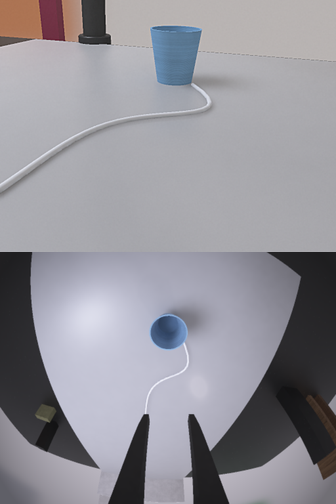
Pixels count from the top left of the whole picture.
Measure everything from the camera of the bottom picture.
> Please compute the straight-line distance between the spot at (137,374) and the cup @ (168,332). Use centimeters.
18.1 cm.
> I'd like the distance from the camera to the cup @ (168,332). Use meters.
0.392 m.
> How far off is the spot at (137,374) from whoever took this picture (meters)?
0.482 m.
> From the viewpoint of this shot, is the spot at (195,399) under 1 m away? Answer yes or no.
Yes.
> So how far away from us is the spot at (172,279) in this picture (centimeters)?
30.7 cm.
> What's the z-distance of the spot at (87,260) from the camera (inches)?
9.9 in.
